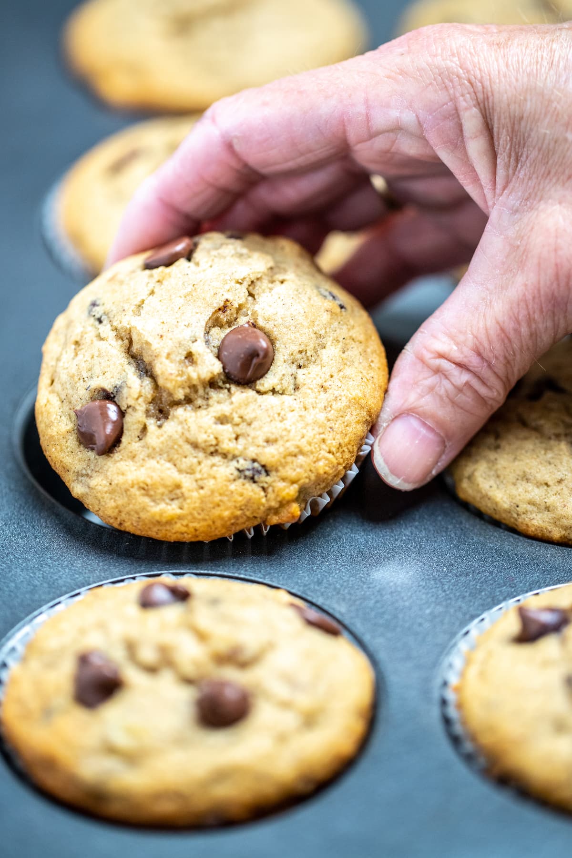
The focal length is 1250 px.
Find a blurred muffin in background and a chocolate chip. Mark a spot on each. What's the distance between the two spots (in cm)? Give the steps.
Blurred muffin in background: at (111, 184), depth ≈ 36.5 cm
Chocolate chip: at (246, 353), depth ≈ 25.1 cm
Gap in the image plane ≈ 7.0 cm
Depth gap = 36.5 − 25.1 = 11.4 cm
Straight-line distance = √(gap in the image plane² + depth gap²) = √(7.0² + 11.4²) = 13.4 cm
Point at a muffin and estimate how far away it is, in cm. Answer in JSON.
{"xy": [209, 387], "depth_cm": 25.5}
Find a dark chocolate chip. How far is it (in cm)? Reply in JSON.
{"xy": [95, 679], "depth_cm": 21.9}
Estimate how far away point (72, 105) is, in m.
0.418
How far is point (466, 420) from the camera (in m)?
0.264
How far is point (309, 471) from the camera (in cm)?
25.3
